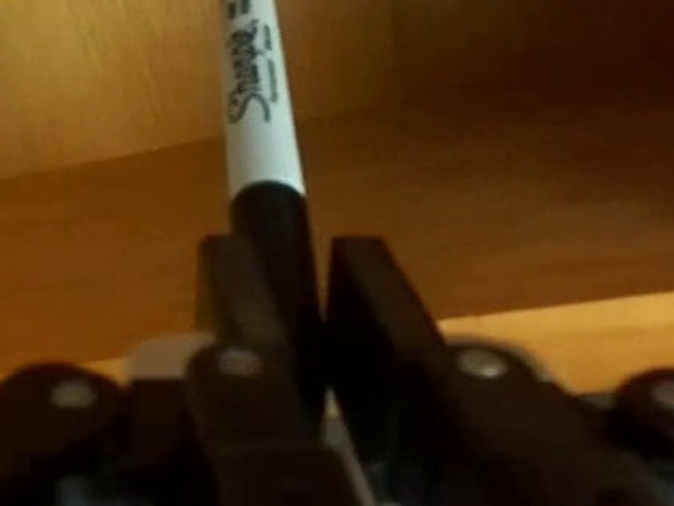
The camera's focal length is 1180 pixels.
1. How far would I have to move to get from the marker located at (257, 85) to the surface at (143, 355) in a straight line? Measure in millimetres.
63 millimetres.
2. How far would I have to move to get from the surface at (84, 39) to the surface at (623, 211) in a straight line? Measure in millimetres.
176 millimetres.
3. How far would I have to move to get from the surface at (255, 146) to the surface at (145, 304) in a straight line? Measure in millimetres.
90 millimetres.
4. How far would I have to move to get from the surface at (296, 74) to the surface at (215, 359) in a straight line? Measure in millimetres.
236 millimetres.
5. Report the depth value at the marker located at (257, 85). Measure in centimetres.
18.9 centimetres.
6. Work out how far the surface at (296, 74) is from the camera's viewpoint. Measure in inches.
14.1 inches.
